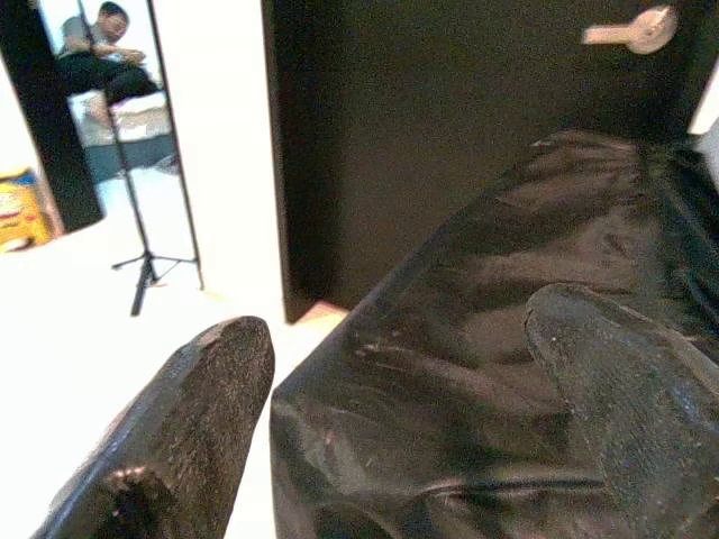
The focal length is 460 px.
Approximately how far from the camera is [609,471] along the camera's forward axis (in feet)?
0.245

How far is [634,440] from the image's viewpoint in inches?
2.80

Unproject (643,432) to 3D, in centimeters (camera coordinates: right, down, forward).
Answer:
(4.2, 2.5, 7.0)

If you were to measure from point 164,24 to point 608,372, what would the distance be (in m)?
1.093

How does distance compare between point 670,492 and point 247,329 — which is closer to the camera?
point 670,492

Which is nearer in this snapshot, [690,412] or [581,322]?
[690,412]

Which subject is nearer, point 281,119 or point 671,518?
point 671,518

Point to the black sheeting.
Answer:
(472, 372)

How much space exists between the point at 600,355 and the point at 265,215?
957 millimetres

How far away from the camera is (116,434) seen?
6.2cm

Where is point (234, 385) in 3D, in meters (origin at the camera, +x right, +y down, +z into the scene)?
(-0.023, 0.021, 0.080)

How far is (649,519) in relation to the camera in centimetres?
6.6

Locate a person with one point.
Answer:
(102, 57)

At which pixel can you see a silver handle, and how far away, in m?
[635, 27], 0.693 m

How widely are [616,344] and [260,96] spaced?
0.934 m

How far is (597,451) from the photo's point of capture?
0.078 m

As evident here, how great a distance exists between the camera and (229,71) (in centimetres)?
90.9

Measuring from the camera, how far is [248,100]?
36.03 inches

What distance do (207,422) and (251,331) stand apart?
25mm

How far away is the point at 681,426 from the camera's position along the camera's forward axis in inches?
2.48
